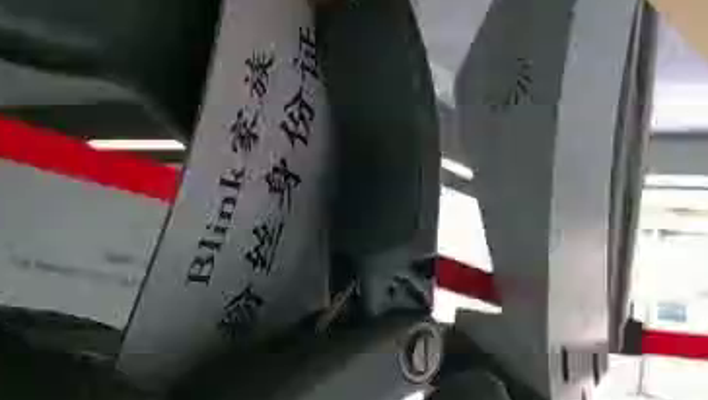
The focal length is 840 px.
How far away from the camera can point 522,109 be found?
4.050 ft

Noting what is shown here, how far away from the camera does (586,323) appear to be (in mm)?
1245

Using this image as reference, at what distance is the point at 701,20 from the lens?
0.36 metres

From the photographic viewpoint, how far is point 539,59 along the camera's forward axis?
1.24m

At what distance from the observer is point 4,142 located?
0.72 metres

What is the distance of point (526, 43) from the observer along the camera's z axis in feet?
4.12

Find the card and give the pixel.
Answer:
(267, 117)
